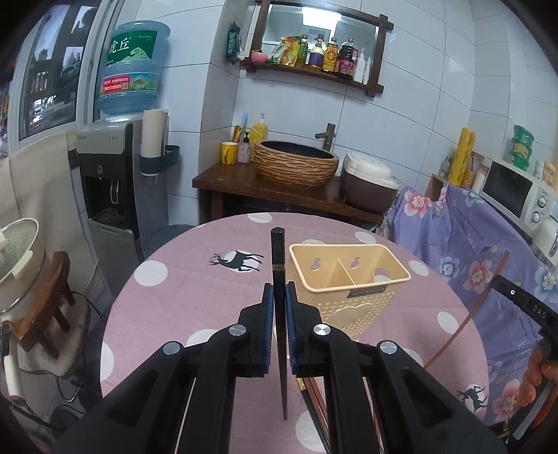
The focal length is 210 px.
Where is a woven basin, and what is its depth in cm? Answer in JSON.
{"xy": [295, 162], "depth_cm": 77.3}
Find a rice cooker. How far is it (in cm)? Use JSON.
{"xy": [370, 181], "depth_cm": 71.6}
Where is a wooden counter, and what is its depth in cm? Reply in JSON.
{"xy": [237, 181], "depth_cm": 83.8}
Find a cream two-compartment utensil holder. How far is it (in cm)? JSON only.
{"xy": [349, 279], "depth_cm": 24.9}
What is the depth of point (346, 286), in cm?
20.0
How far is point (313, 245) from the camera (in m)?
0.252
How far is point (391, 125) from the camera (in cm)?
101.0
